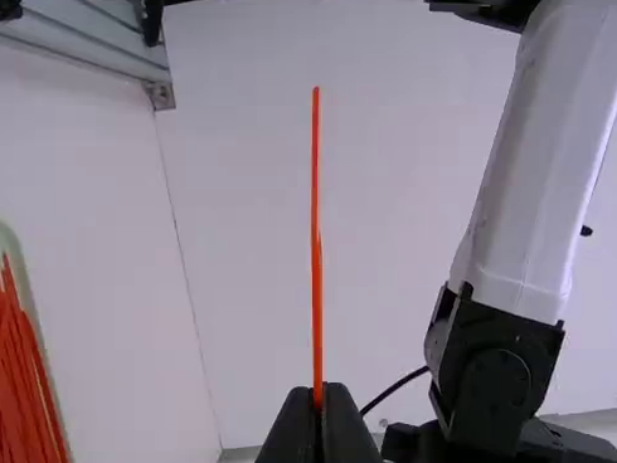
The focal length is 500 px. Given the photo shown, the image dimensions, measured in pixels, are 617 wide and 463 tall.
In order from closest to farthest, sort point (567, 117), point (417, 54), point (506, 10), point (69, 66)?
point (567, 117) → point (506, 10) → point (69, 66) → point (417, 54)

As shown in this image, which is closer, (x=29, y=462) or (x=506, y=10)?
(x=506, y=10)

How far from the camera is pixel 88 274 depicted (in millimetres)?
560

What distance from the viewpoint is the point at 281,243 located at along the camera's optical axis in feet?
2.749

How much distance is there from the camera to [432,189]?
0.805 m

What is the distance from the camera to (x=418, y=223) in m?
0.816

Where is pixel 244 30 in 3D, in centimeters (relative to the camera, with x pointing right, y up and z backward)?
(-10.1, 31.9, -78.5)

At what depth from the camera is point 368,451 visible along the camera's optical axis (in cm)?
6.7

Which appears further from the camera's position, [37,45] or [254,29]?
[254,29]

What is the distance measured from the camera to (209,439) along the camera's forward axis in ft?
2.825

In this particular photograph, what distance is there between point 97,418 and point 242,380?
373 mm

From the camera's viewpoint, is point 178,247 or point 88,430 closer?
point 88,430

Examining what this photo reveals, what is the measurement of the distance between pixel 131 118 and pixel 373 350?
0.544m

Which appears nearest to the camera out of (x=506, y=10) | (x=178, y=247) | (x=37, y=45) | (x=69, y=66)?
(x=506, y=10)

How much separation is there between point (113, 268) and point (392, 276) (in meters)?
0.441

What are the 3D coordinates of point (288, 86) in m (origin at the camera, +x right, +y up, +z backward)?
(-0.031, 0.233, -0.794)

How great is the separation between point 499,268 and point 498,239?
0.016 metres

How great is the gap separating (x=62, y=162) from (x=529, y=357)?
0.494 metres

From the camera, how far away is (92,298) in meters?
0.562

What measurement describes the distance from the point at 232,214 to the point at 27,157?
0.386 meters

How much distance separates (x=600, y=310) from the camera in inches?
32.28

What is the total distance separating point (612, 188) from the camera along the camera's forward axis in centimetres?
78.6

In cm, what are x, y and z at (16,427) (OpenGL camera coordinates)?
(-23.5, -15.8, -39.9)
